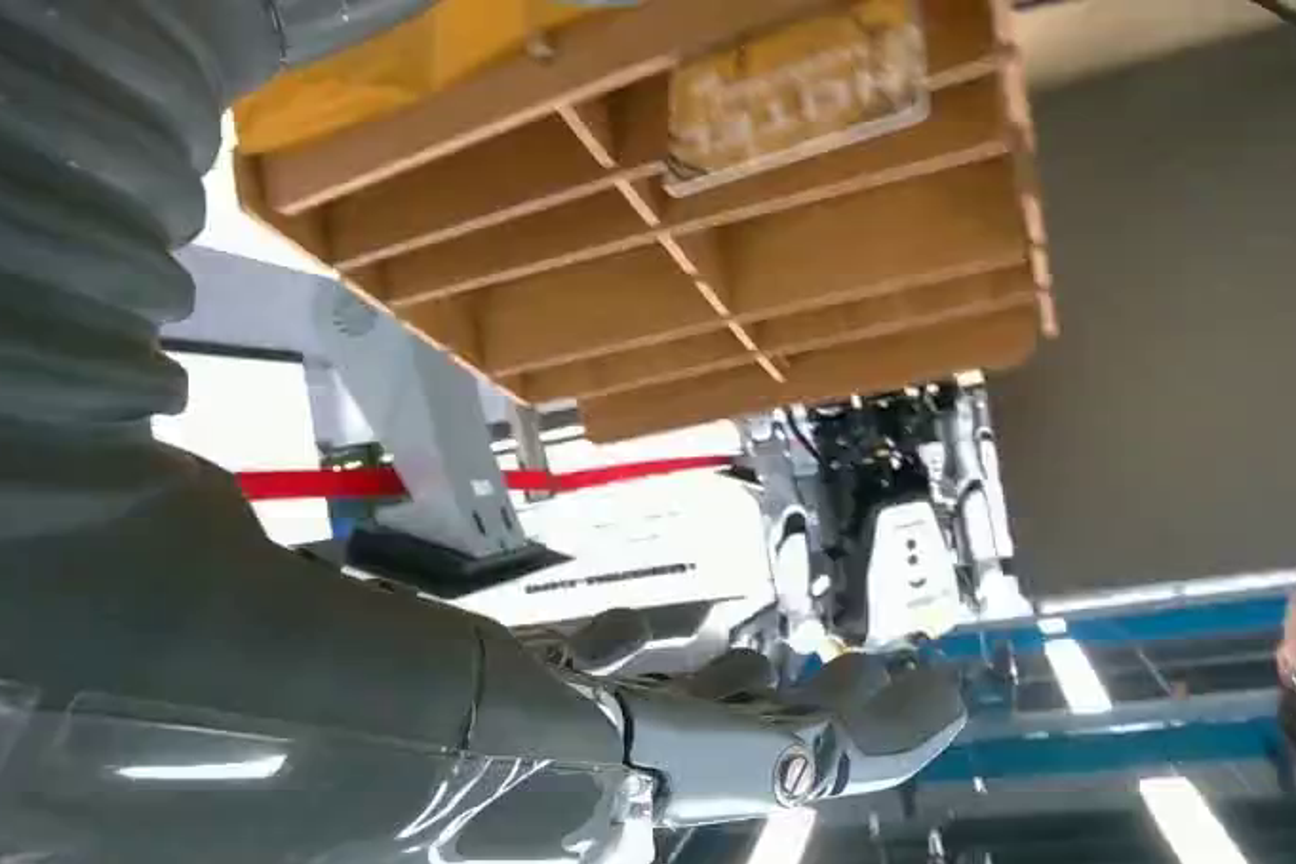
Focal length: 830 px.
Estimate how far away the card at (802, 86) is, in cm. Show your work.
True size ≈ 5.5 cm
Endpoints: (666, 129), (926, 49)
Apparent size = √((926 - 666)² + (129 - 49)²) = 272 px
Depth = focal length · true size / apparent size = 830 · 5.5 / 272 = 16.8 cm
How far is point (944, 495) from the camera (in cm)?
225.9
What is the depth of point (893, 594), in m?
2.12
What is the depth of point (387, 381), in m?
1.45
